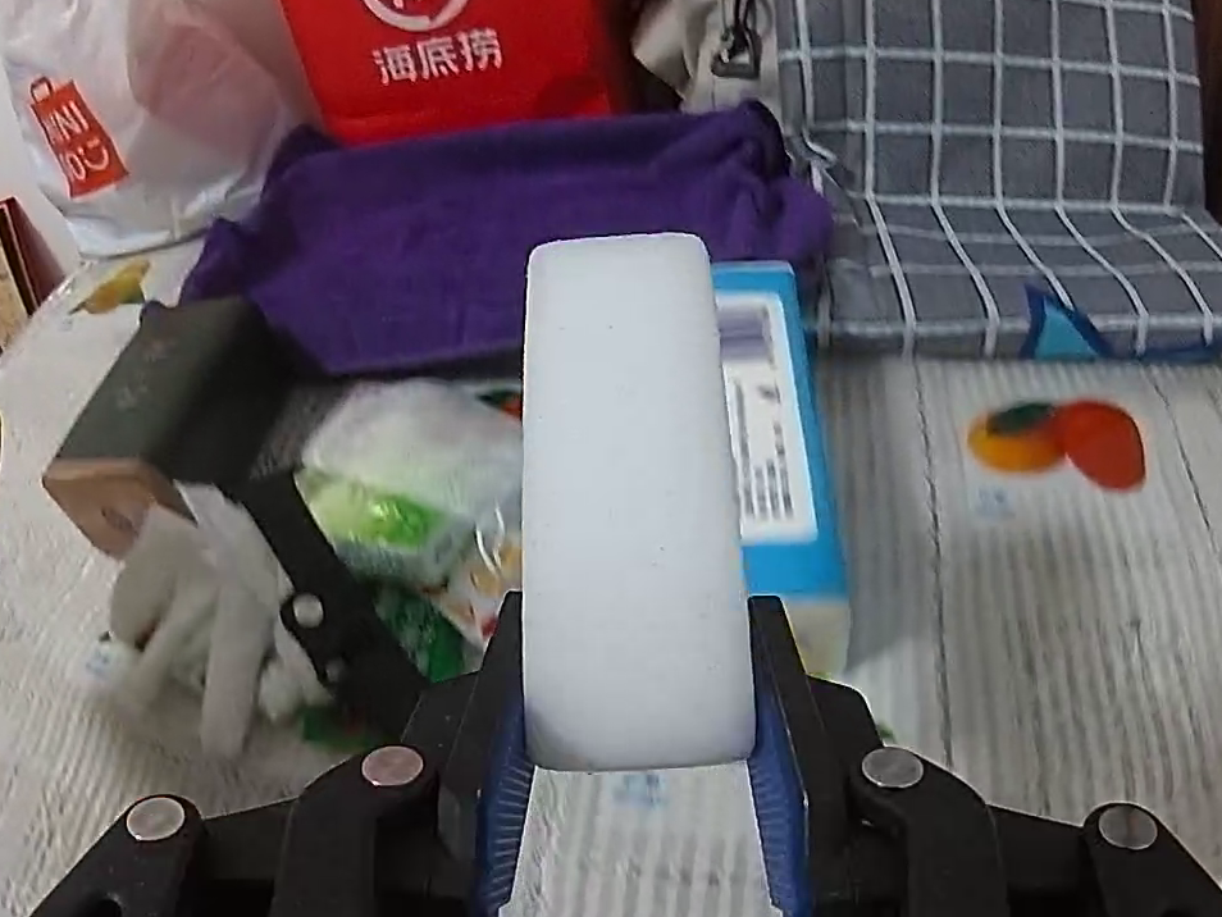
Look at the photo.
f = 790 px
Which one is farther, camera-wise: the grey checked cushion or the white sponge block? grey checked cushion
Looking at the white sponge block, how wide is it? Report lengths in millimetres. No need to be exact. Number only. 29
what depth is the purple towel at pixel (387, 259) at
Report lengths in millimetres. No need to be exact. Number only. 467
